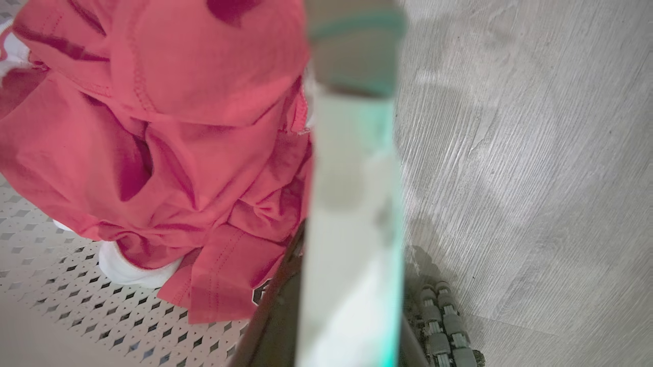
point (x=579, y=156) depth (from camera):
11.1 in.
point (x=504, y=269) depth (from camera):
13.8 in.
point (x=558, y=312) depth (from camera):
13.9 in.
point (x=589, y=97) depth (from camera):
10.3 in.
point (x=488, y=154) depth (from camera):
12.0 in.
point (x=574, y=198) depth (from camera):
11.8 in.
